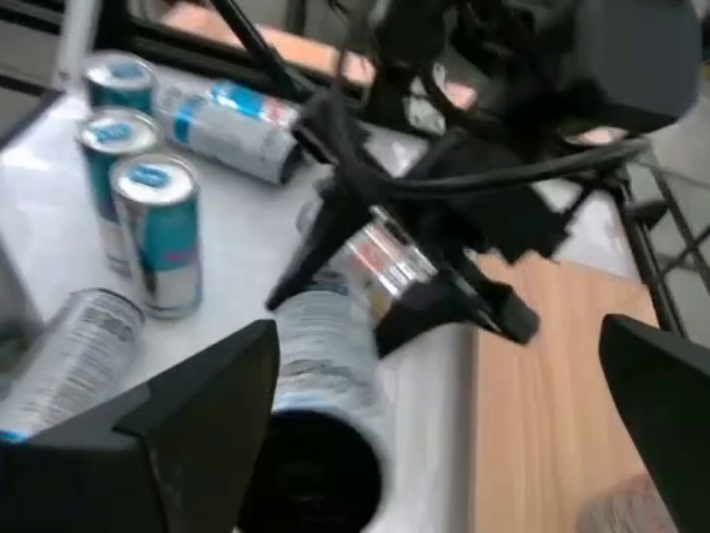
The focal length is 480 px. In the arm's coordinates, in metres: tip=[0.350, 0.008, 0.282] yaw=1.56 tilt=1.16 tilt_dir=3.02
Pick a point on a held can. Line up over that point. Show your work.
Held can: at (324, 348)
Going straight down, the gripper lands at: (369, 473)
Error right in the image ~ -0.019 m
Error up in the image ~ 0.046 m
Image right, in the arm's axes = (cos(yaw), sin(yaw)) = (cos(1.56), sin(1.56)) = (0.011, 1.000)
Image up, in the arm's axes = (-sin(yaw), cos(yaw)) = (-1.000, 0.011)
Move = error right * image right + error up * image up = -0.019 * (0.011, 1.000) + 0.046 * (-1.000, 0.011) = (-0.046, -0.018) m
New position = tip + move = (0.350, 0.008) + (-0.046, -0.018) = (0.304, -0.010) m
Distance to move = sqrt((-0.046)**2 + (-0.018)**2) = 0.049 m
Lined up to begin with (within 0.02 m)? 0.049 >= 0.02, so no
